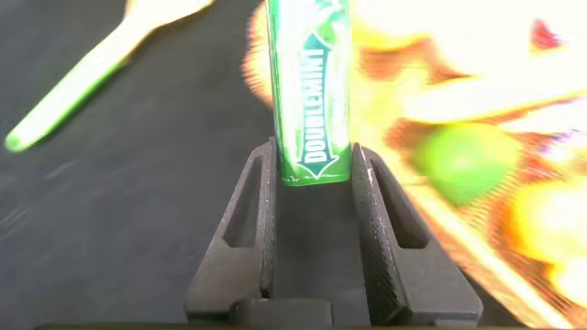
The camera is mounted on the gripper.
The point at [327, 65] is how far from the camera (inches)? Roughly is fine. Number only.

4

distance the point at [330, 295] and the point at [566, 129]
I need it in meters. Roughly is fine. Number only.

0.25

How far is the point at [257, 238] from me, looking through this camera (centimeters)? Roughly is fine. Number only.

8

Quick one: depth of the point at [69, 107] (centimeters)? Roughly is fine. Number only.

20

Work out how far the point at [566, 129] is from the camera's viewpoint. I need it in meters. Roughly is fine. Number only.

0.26

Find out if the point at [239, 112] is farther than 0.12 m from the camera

yep

